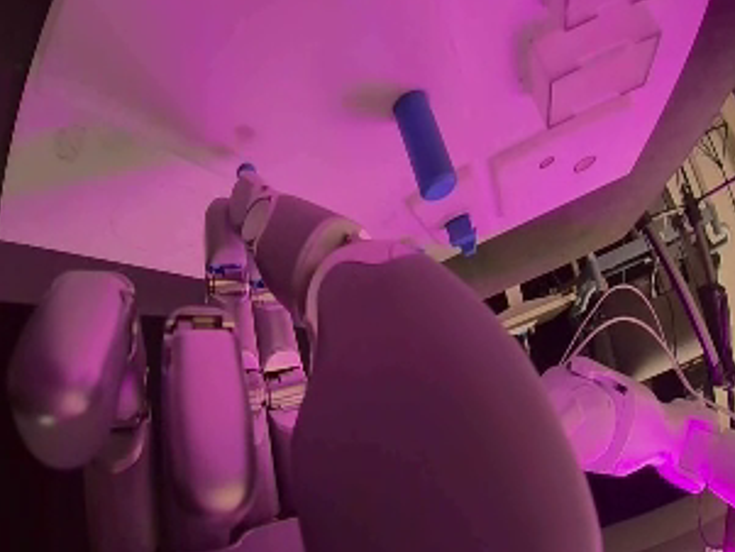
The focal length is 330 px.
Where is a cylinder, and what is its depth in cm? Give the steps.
Location: (428, 157)
Opposite edges: (409, 94), (442, 197)
Size in the image = sqrt((442 - 409)^2 + (197 - 94)^2) = 108 px
Real size ≈ 4.2 cm
Distance = focal length * real size / size in the image = 330 * 4.2 / 108 = 12.8 cm
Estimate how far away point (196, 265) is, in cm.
24.5
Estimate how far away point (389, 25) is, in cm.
10.9
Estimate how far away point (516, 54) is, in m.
0.13
